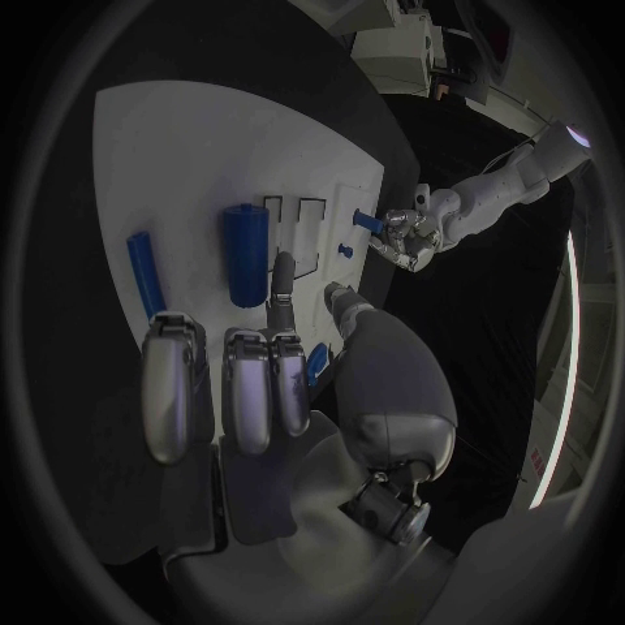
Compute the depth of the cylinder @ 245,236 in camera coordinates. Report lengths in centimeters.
11 cm
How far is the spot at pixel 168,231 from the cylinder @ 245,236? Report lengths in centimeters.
5 cm
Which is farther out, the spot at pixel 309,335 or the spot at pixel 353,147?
the spot at pixel 309,335
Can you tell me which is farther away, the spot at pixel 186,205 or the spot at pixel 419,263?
the spot at pixel 419,263
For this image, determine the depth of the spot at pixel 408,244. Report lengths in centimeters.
30 cm
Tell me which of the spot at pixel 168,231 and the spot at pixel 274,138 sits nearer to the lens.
the spot at pixel 168,231
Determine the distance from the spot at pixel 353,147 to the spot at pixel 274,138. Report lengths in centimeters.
13 cm
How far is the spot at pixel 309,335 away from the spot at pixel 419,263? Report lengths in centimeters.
24 cm
